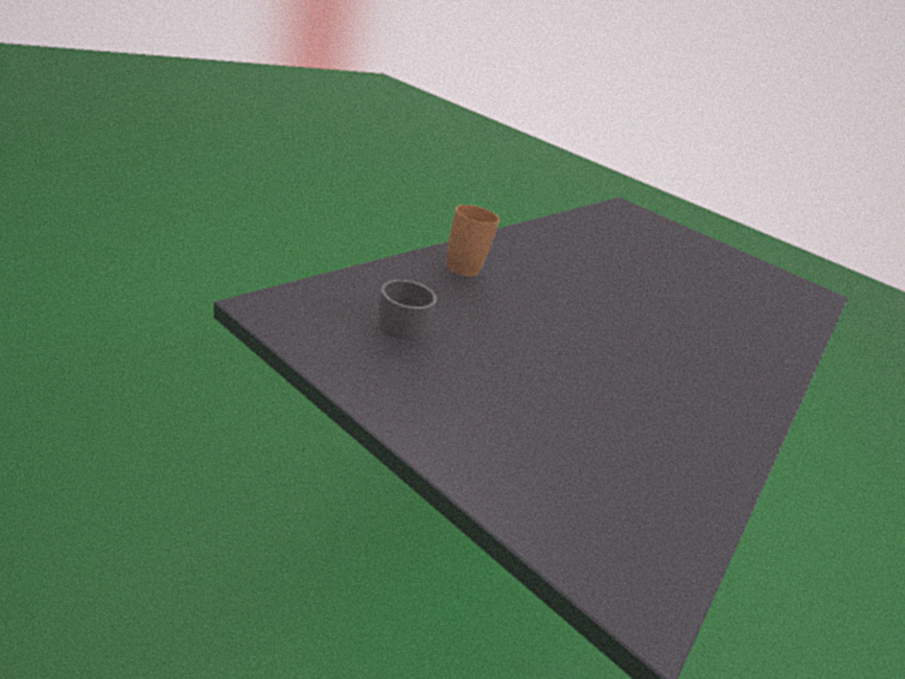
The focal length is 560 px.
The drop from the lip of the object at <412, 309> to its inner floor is 2.1 inches.
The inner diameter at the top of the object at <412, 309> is 2.8 inches.
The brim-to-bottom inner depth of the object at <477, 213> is 4.2 inches.
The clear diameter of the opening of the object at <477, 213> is 3.0 inches.
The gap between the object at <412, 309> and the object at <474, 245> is 7.4 inches.
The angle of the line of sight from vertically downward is 58°.
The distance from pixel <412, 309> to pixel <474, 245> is 10.4 inches.
